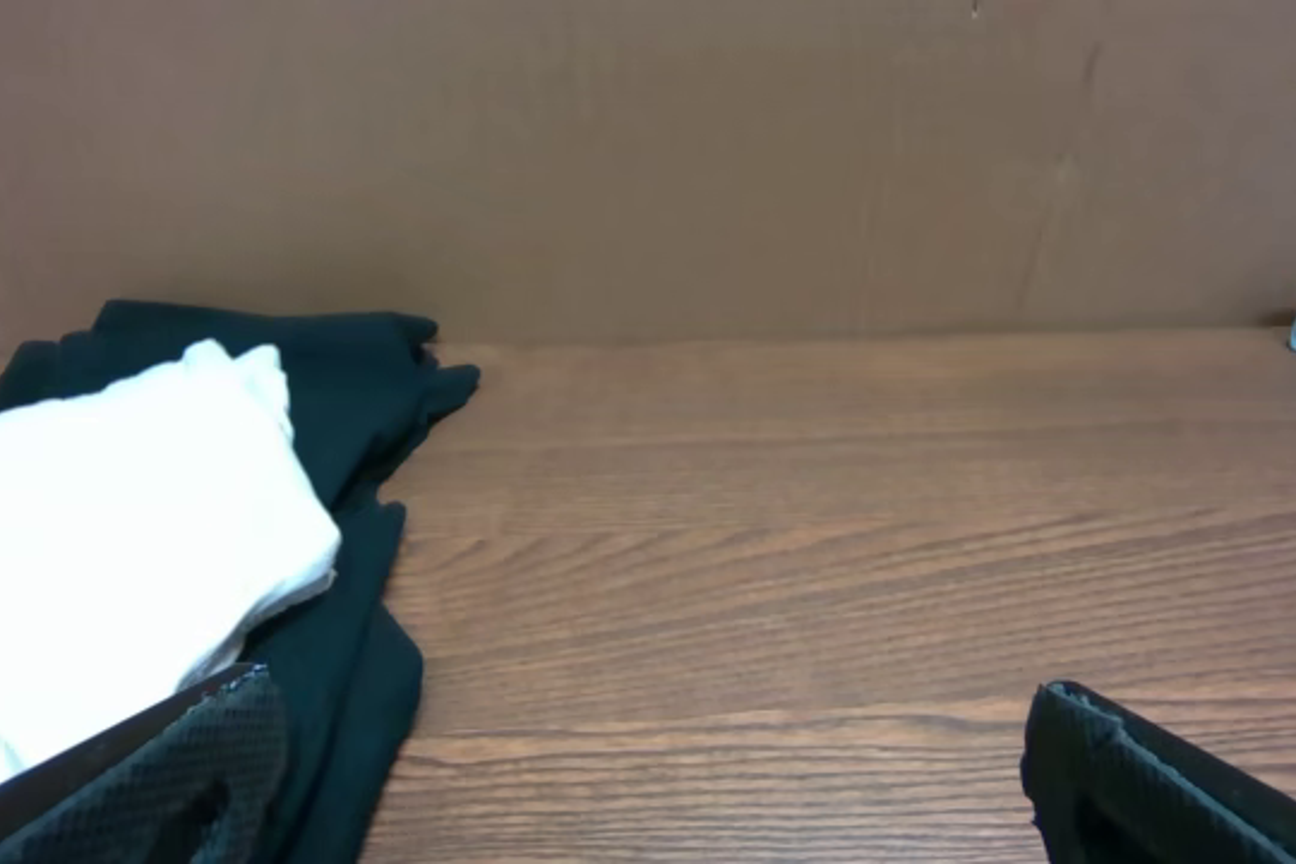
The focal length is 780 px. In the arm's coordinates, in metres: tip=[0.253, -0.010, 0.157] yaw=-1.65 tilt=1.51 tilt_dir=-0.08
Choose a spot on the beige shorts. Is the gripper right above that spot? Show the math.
Beige shorts: at (56, 553)
Where the gripper would land: below the picture
Gap right in the picture ≈ -0.247 m
Gap up in the picture ≈ 0.188 m
Picture right, in the arm's axes = (cos(yaw), sin(yaw)) = (cos(-1.65), sin(-1.65)) = (-0.079, -0.997)
Picture up, in the arm's axes = (-sin(yaw), cos(yaw)) = (0.997, -0.079)
Move = gap right × picture right + gap up × picture up = -0.247 × (-0.079, -0.997) + 0.188 × (0.997, -0.079) = (0.207, 0.231) m
New position = tip + move = (0.253, -0.010) + (0.207, 0.231) = (0.460, 0.221) m
Distance to move = √(0.207² + 0.231²) = 0.310 m
Lined up (within 0.02 m)? 0.310 ≥ 0.02, so no
